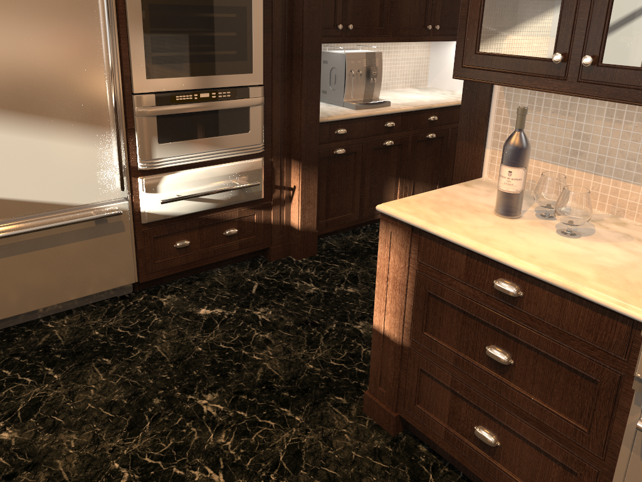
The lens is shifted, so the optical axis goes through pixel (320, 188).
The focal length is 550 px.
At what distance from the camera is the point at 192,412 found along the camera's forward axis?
2.24 metres

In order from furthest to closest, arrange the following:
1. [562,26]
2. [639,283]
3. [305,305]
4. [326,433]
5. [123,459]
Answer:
[305,305], [326,433], [123,459], [562,26], [639,283]

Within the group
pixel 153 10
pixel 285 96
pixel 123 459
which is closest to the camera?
pixel 123 459

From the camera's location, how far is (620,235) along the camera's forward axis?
177 cm

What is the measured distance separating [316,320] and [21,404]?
139 centimetres

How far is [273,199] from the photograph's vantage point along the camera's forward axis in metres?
3.47

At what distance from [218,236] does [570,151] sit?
203 cm

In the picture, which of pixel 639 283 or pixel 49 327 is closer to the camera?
pixel 639 283

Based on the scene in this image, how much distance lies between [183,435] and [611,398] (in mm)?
1507

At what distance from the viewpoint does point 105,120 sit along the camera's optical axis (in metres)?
2.70

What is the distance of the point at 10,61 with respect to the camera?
2.39 m

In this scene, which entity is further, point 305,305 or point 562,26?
point 305,305

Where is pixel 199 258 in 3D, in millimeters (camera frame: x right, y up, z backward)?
(-716, -408, -3249)

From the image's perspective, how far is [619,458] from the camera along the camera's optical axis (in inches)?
56.2

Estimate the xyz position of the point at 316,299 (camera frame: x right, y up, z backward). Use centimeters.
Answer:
(-2, -63, -314)

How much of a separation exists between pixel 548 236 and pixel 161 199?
1.95 metres

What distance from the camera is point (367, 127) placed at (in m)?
3.79

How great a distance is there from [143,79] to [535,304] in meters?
2.10

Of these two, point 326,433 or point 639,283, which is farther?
point 326,433

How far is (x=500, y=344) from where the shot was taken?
1.70m

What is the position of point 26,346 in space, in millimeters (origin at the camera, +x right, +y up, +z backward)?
(-1402, -748, -2631)

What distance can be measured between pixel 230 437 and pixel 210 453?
104 millimetres

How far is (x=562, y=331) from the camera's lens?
1.52 metres
